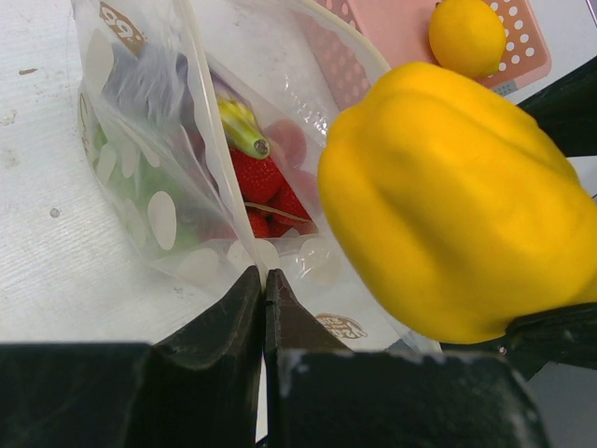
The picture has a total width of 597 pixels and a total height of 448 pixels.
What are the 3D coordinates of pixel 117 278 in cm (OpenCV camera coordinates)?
(-14.0, 4.2, 30.4)

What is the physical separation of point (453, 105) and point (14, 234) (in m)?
0.30

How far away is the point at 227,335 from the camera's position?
0.08 metres

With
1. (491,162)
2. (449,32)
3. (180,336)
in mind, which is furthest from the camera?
(449,32)

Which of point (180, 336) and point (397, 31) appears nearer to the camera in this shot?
point (180, 336)

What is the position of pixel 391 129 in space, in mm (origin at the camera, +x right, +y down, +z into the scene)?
(24, -24, 106)

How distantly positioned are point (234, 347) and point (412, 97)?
0.08 metres

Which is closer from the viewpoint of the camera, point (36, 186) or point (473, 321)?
point (473, 321)

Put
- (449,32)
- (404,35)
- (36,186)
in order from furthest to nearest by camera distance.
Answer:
(404,35), (449,32), (36,186)

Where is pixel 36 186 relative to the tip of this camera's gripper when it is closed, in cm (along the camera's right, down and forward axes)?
(-18.2, -4.7, 13.9)

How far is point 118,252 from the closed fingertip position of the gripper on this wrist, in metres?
0.20

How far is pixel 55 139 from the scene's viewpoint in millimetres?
297

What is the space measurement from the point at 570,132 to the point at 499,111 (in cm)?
4.6

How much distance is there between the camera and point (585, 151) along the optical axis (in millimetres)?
156

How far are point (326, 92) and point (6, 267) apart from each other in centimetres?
31.1

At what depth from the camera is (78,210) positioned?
11.73 inches

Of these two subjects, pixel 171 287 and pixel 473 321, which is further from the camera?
pixel 171 287

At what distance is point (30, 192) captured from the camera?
28.6cm

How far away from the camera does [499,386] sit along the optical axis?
0.03 meters

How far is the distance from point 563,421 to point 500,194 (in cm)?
52.0

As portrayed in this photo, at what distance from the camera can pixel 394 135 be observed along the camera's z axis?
0.345ft

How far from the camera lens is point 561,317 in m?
0.11

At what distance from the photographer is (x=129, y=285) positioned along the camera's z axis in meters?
0.31

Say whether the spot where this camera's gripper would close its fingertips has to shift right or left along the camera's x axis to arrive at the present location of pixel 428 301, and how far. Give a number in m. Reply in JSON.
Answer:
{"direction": "right", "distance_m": 0.050}

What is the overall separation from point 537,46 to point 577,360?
1.278ft

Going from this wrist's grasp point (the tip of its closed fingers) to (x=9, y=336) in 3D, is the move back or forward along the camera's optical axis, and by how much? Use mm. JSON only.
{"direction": "forward", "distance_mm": 122}

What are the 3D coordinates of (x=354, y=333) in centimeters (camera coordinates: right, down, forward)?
(5.2, 10.4, 38.3)
